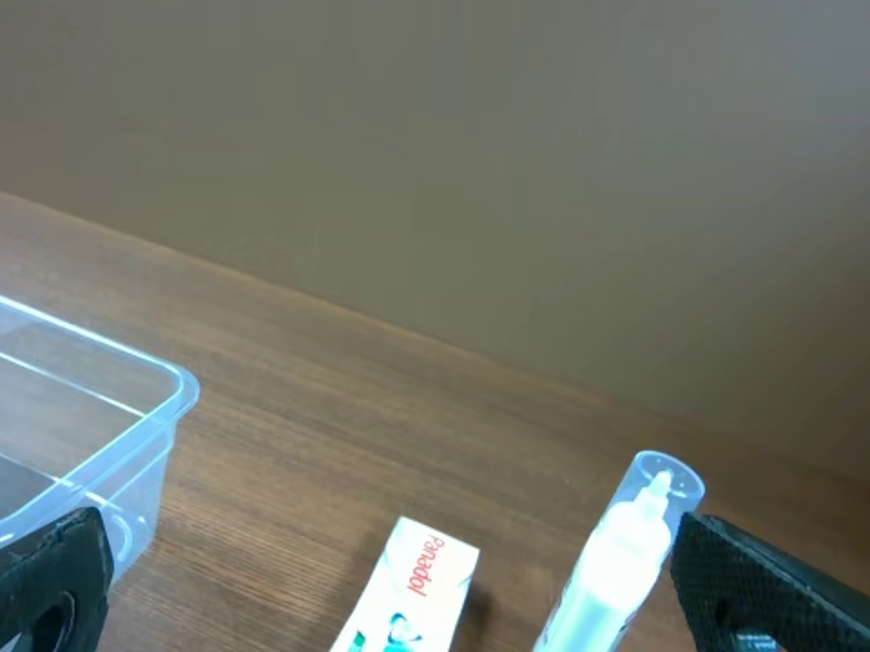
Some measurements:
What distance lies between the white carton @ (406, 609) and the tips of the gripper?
8.6 in
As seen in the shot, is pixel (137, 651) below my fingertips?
yes
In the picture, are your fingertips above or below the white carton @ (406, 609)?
above
